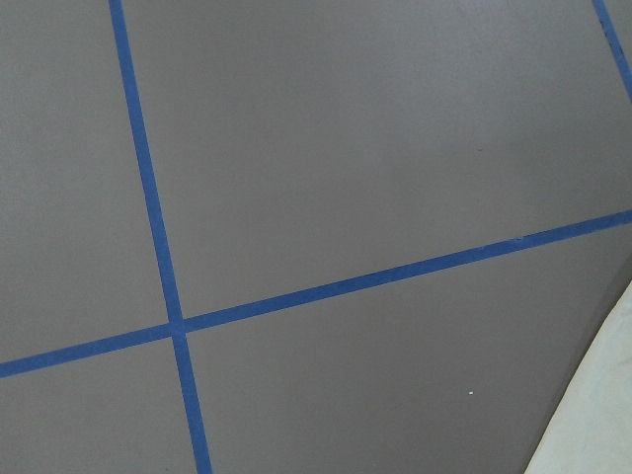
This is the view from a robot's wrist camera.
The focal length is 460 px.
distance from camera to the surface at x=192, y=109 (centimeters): 36.0
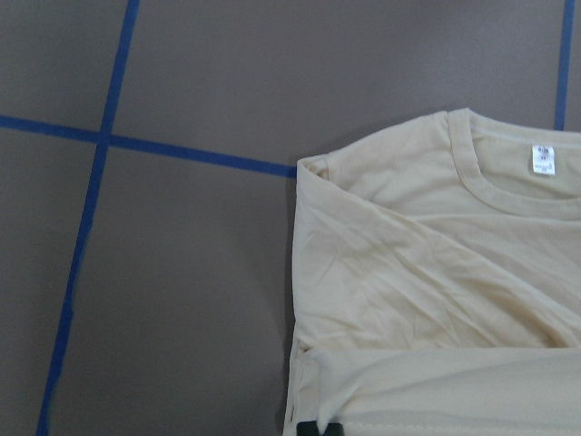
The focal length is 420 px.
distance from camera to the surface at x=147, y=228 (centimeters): 35.8
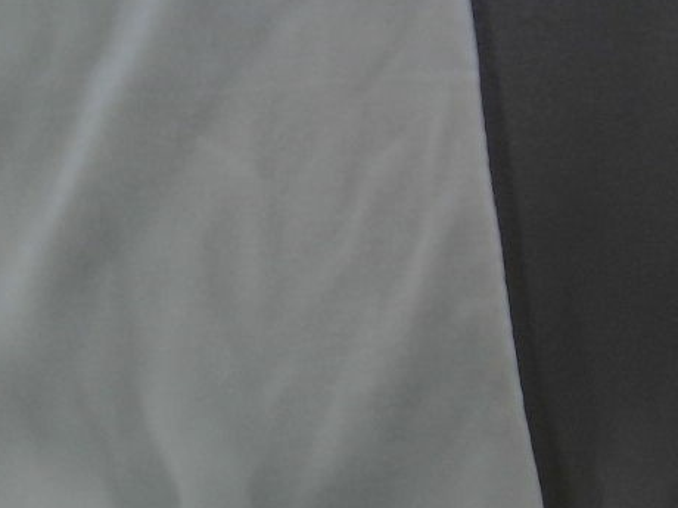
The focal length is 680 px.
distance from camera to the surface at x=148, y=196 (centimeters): 14.1
